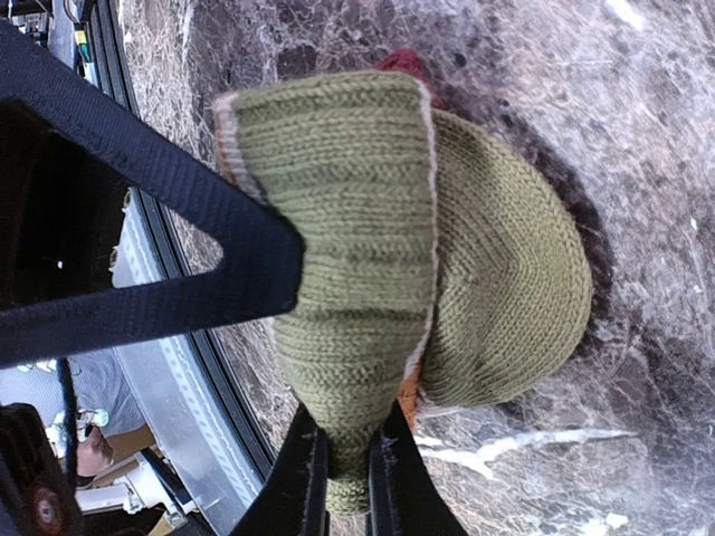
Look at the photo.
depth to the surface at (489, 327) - 7.0 cm
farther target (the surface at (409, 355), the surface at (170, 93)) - the surface at (170, 93)
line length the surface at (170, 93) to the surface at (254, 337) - 12.3 cm
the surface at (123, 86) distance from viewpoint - 20.3 cm
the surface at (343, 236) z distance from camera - 6.2 cm
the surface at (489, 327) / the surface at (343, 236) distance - 3.3 cm
